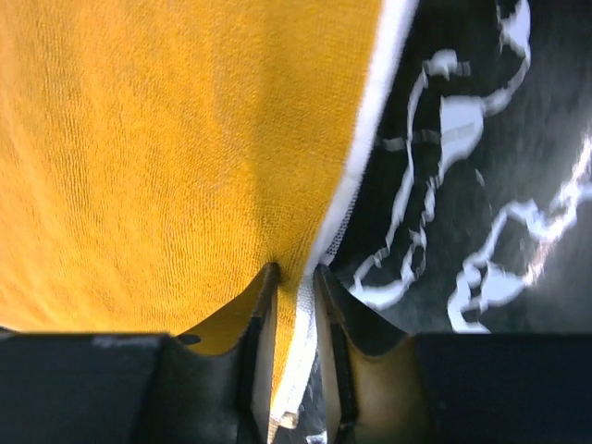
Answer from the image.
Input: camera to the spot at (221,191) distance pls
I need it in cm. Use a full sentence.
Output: The distance from the camera to the spot at (221,191) is 14.6cm.
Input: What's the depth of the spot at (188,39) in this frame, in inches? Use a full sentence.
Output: Relative to the camera, the spot at (188,39) sits at a depth of 4.7in.
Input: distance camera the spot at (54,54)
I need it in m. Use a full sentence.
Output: From the viewpoint of this photo, the spot at (54,54) is 0.133m away.
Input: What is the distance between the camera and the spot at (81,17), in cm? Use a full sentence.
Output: Relative to the camera, the spot at (81,17) sits at a depth of 12.4cm.
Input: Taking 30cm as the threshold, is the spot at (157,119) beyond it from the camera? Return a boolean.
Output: false
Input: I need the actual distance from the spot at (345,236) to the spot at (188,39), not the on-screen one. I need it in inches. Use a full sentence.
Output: The spot at (188,39) lies at a distance from the spot at (345,236) of about 3.5in.
